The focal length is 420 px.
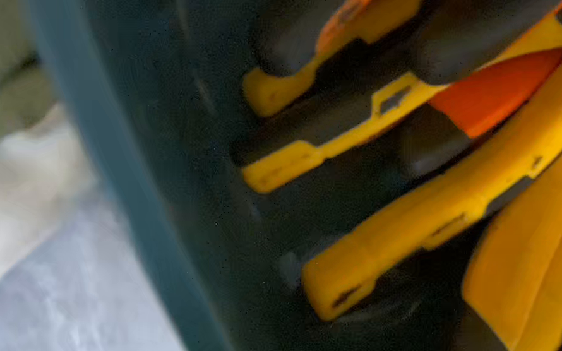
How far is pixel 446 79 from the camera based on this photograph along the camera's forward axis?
8.6 cm

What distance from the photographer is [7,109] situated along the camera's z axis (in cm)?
9.4

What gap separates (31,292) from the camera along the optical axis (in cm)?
11.5

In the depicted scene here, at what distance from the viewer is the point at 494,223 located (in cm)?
9.9

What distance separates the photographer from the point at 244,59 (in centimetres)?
11.0

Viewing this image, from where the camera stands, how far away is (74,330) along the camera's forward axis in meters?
0.120

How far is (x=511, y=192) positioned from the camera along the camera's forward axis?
95mm

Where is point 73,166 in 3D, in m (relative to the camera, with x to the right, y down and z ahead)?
(-0.046, -0.002, 0.102)

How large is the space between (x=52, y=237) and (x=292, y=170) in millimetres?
62

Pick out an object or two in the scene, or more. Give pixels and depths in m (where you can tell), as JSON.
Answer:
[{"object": "pliers", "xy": [469, 170], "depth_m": 0.097}, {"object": "storage box", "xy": [107, 72]}]

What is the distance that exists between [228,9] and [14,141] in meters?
0.055

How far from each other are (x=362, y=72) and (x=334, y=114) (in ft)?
0.040

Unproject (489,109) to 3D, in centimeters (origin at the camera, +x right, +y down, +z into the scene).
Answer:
(5.1, -1.5, 9.8)

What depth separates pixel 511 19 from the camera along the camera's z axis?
0.081 m
